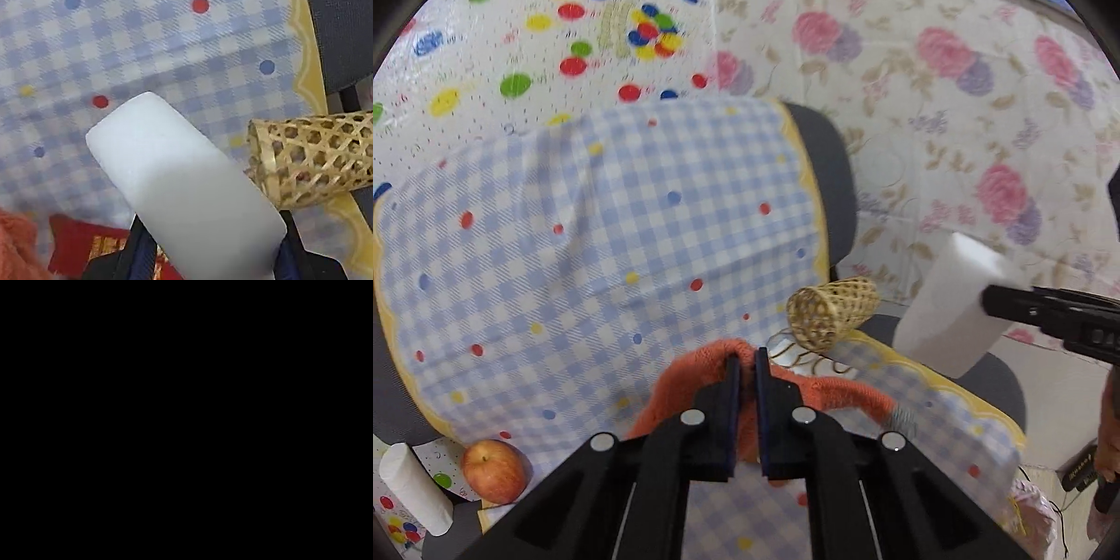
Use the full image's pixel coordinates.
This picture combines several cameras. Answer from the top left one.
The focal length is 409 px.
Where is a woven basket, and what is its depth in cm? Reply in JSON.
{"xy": [323, 158], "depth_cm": 33.8}
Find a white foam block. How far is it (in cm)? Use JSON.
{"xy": [187, 194], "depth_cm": 11.1}
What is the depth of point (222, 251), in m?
0.11
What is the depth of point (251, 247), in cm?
10.8
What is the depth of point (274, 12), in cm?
36.1
